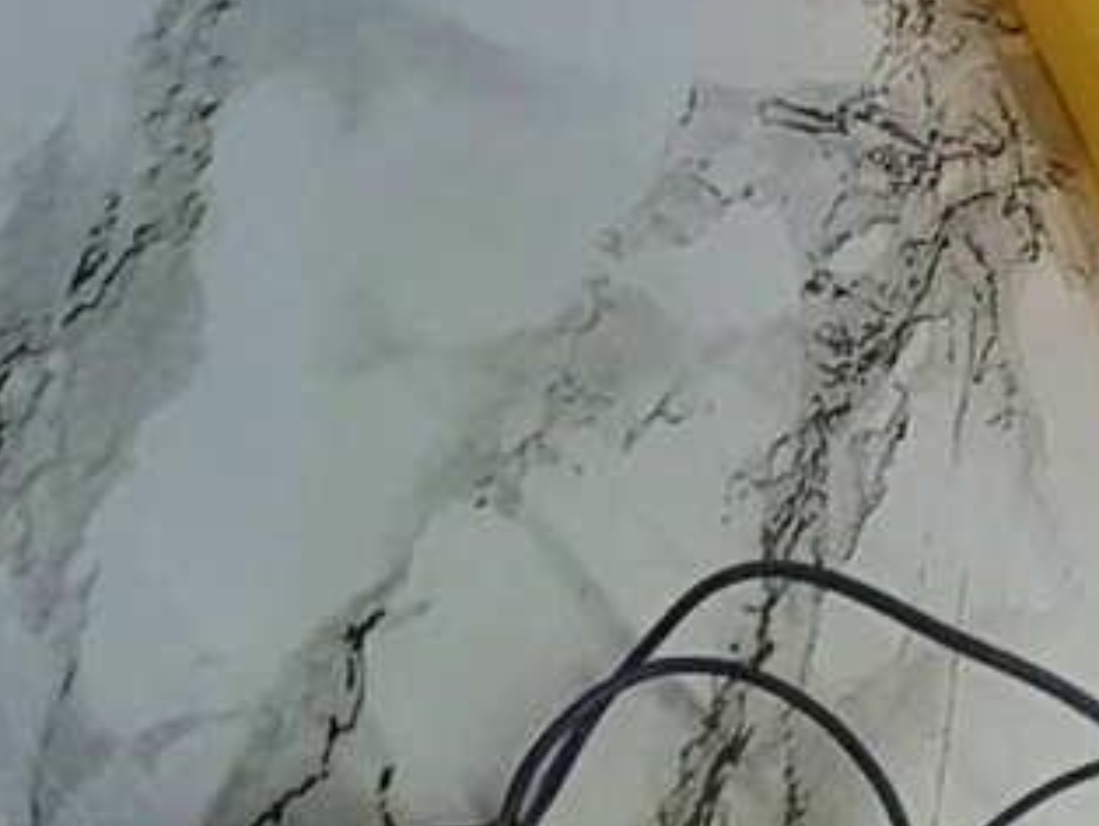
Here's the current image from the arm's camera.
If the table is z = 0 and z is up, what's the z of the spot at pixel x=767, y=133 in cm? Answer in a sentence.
Its height is 0.0 cm.
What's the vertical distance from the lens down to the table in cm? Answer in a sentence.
The camera is at 11.6 cm.
